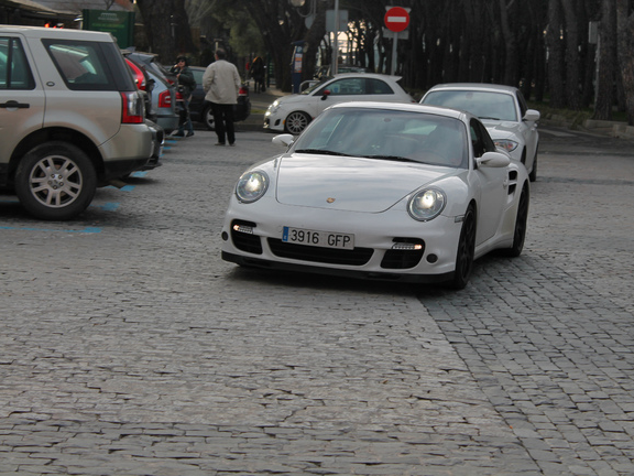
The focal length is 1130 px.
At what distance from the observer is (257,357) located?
5791 millimetres

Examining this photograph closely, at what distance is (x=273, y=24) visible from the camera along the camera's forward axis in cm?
5551

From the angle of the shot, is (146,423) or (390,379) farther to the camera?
(390,379)

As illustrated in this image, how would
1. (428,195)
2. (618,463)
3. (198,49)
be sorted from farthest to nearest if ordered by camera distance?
(198,49), (428,195), (618,463)

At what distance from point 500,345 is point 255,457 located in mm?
2545

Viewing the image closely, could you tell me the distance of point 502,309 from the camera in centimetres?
761

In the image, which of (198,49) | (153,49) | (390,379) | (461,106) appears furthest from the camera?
(198,49)

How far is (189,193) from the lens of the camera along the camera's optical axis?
13.8 m

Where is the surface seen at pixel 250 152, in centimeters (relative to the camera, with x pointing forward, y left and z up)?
(2079, 123, 157)

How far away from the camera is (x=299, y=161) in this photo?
27.9 ft

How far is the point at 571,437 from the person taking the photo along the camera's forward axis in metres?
4.74

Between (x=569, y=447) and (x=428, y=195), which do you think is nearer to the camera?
(x=569, y=447)

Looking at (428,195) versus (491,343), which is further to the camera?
(428,195)

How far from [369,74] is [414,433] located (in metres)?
21.0

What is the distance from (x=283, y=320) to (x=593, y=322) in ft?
6.71

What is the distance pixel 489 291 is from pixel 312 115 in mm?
17446

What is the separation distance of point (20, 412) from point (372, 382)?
5.44 feet

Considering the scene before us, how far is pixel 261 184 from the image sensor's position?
8.06 m

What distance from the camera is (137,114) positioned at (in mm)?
10876

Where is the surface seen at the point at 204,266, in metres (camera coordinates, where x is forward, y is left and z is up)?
(8.62, 0.86, -0.21)

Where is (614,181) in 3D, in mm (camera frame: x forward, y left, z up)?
(18320, -4848, 923)

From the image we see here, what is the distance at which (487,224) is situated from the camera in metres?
8.95

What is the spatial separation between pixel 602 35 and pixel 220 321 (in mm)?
28990
